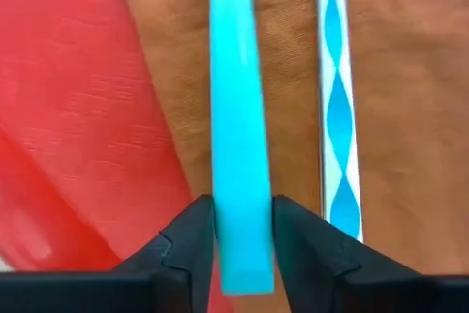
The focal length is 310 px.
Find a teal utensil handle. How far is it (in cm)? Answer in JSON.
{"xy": [240, 167], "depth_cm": 9.9}
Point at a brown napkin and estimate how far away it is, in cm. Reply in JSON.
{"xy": [427, 22], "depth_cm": 10.0}
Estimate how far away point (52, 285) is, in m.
0.03
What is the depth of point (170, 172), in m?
0.12
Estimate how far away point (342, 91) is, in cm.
10.2
